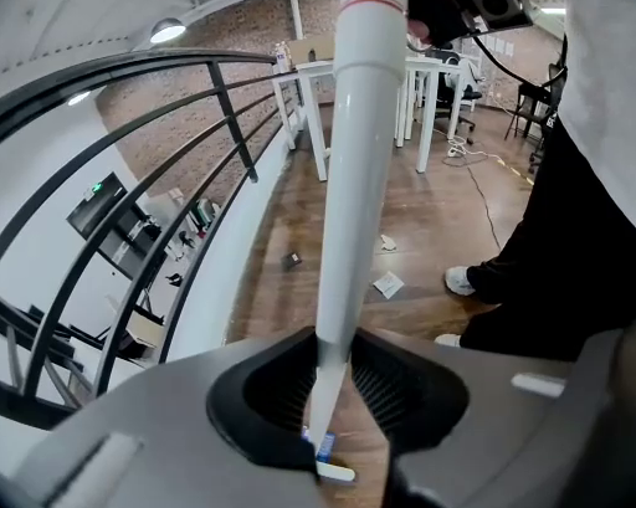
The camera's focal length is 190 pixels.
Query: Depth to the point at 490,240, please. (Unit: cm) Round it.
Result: Roughly 75 cm from the viewpoint.
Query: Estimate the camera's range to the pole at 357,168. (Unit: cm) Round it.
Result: Around 6 cm.
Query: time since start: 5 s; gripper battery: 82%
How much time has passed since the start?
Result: 5 seconds
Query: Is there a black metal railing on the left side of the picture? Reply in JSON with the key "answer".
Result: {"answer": "yes"}
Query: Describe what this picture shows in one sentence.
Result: A gripper with black jaws is around a long white tapered pole above a wooden floor, with a black railing on the left, white tables behind and a person in black trousers on the right.
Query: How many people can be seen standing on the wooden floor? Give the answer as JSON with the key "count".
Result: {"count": 1}
